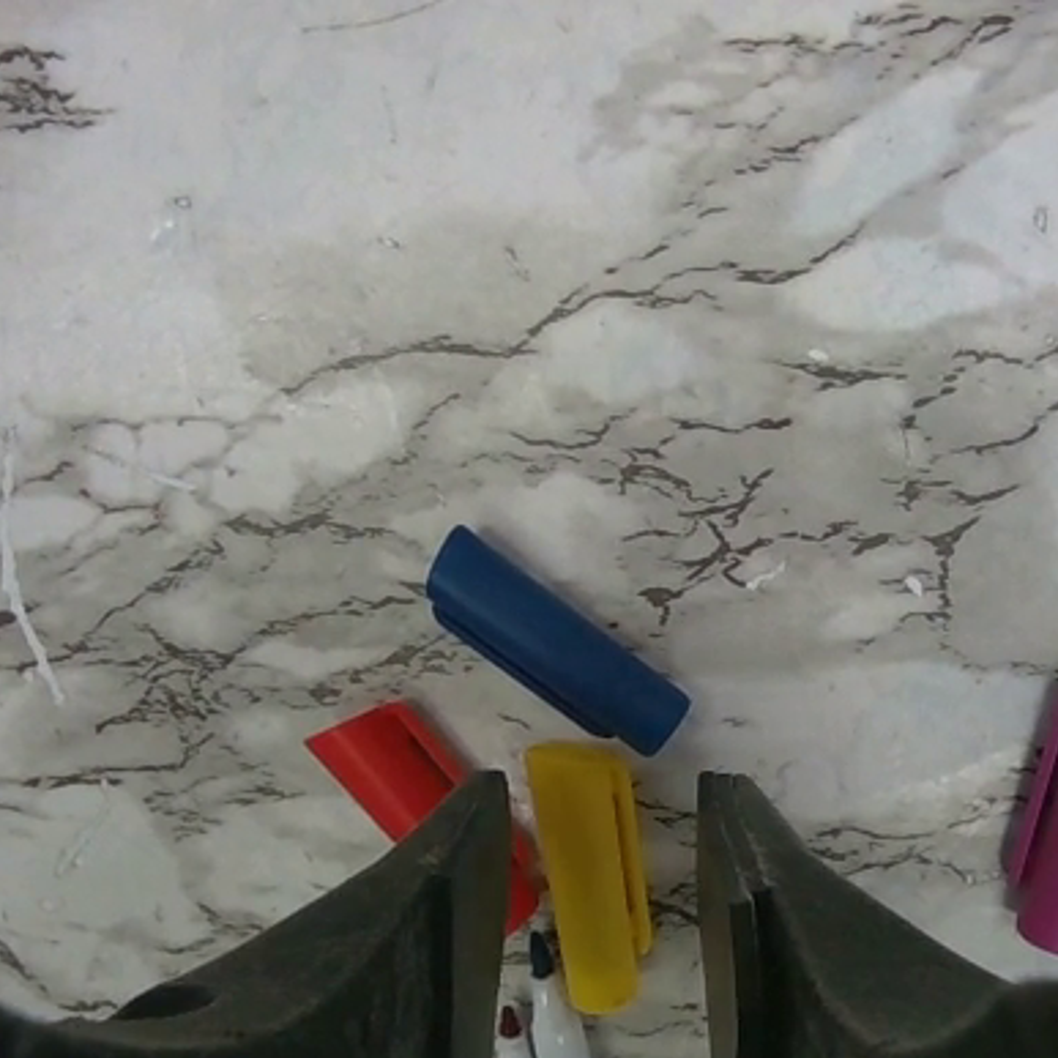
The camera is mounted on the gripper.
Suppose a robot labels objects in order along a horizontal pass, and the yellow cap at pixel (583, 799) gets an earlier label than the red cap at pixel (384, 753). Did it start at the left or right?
right
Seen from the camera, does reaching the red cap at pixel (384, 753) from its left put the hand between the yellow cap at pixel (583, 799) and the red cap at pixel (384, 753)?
no
